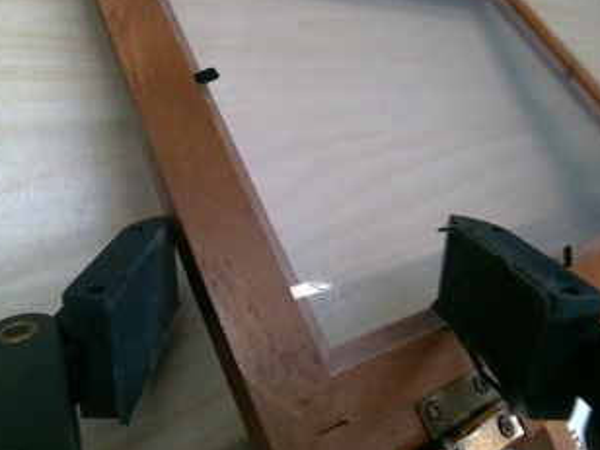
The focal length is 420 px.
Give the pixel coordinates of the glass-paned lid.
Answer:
(232,215)

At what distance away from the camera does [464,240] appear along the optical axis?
3.41 inches

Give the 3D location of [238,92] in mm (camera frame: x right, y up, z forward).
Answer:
(-23, 49, 154)

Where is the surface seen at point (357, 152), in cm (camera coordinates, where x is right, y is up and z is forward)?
(2.3, 2.9, 17.5)

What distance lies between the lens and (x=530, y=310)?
2.75 inches

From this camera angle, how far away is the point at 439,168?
7.82 inches

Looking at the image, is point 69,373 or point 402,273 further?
point 402,273

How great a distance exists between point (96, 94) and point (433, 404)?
12.4cm

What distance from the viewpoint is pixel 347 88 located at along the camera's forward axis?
0.19 m

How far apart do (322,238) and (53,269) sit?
84 mm

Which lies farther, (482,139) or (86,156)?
(482,139)

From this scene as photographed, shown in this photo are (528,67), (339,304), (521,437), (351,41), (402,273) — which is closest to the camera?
(521,437)

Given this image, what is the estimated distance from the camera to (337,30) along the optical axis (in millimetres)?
198

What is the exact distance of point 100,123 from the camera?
123 mm

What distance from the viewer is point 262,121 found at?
15.5 cm

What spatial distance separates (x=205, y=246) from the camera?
0.08 m

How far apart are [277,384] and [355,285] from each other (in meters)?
0.08

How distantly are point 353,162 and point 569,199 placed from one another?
154mm
